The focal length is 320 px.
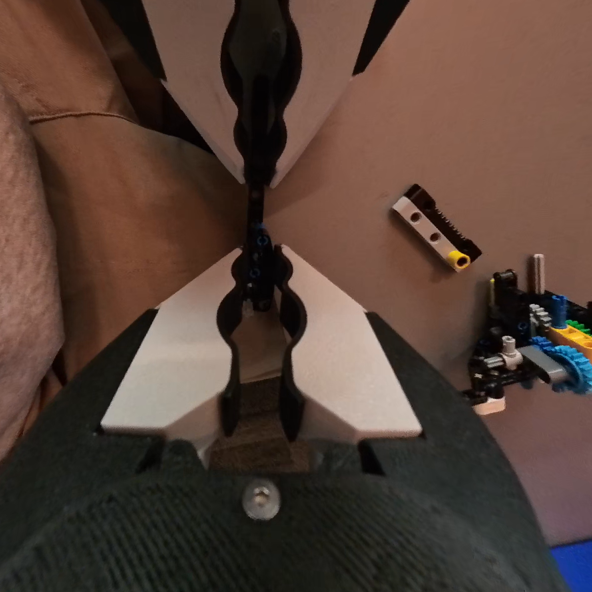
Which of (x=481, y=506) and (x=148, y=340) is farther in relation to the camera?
(x=148, y=340)

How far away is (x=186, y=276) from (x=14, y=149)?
10.6 centimetres

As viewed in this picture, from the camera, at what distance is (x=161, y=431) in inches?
2.46

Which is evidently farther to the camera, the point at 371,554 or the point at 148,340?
the point at 148,340

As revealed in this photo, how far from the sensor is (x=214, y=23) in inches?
3.25

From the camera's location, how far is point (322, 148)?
0.158 metres

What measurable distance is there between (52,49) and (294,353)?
0.202 metres

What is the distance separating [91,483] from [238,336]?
0.148 meters

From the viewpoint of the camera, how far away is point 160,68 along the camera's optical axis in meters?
0.090

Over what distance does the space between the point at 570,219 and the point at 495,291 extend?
0.054m

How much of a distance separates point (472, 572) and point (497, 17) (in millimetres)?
198

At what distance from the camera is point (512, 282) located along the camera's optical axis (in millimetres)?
184

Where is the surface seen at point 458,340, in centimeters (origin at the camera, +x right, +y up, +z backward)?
(9.8, -2.6, -21.4)

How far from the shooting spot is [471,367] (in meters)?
0.198

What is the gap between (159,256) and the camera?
19.4 cm

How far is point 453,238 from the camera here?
178 mm

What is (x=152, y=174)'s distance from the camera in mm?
182

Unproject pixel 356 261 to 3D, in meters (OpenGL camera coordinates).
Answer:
(0.032, 0.021, -0.185)

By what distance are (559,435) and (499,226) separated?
0.558ft

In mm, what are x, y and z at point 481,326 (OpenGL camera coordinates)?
(111, -17, -212)
